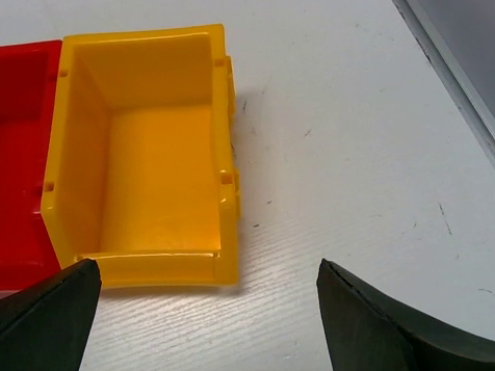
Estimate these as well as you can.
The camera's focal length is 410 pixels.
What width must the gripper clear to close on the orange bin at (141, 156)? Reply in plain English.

The width of the orange bin at (141, 156) is 12.0 cm.

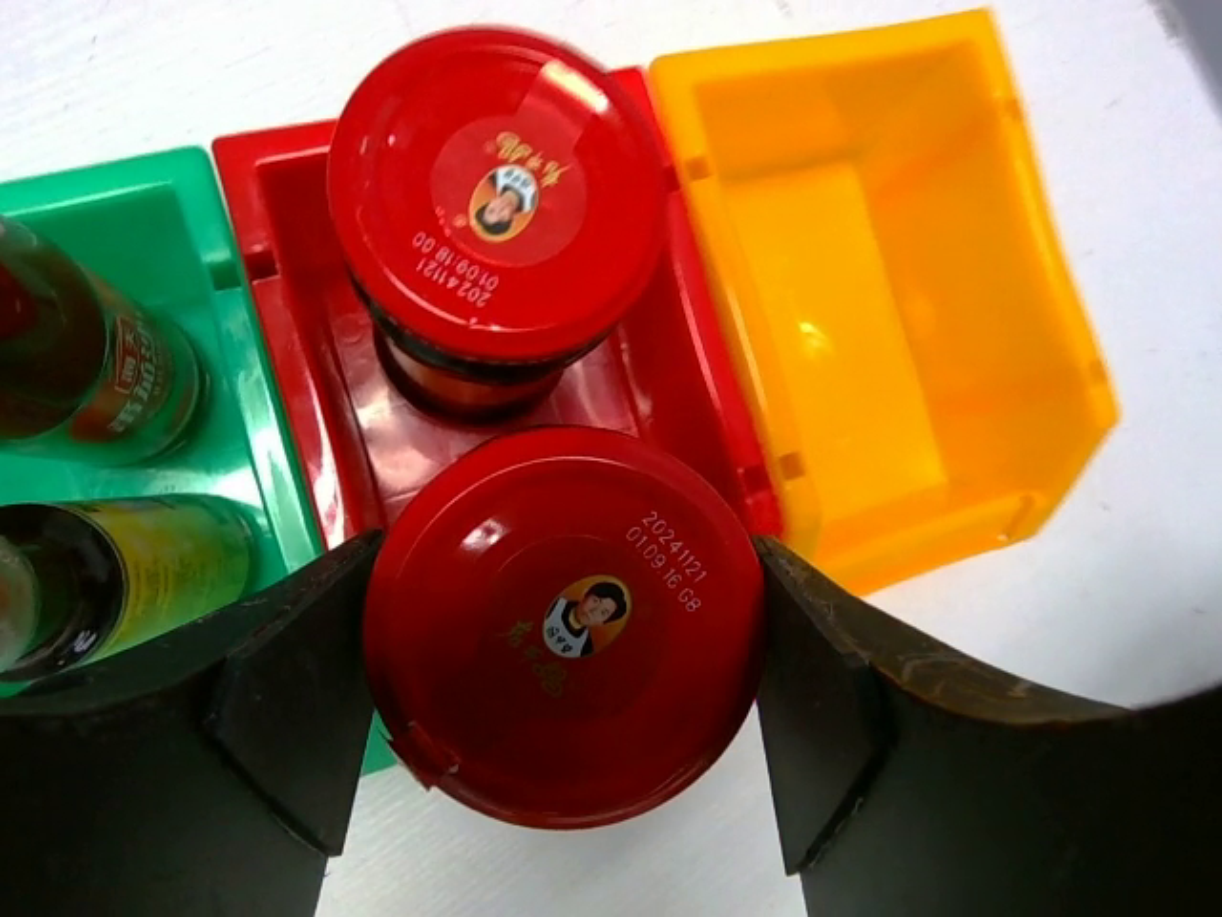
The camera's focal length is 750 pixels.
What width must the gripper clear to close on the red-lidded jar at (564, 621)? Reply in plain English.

The width of the red-lidded jar at (564, 621) is 6.2 cm.

